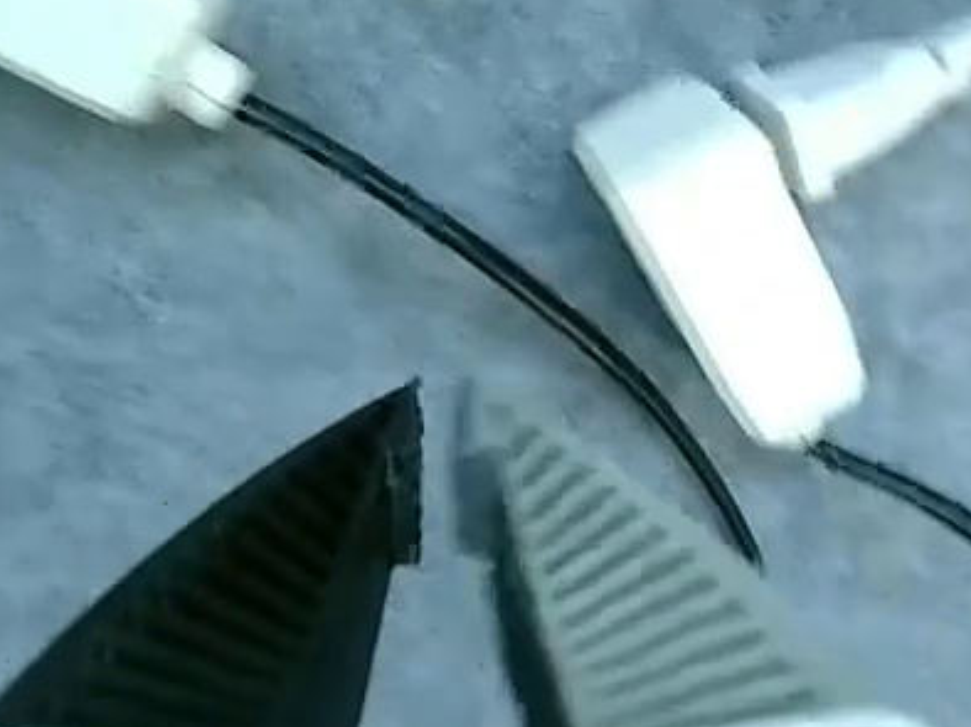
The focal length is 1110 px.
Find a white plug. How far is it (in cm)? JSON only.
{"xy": [683, 171], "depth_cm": 14.5}
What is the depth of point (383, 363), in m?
0.180
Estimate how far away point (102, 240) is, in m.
0.171
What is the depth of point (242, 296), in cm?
17.5
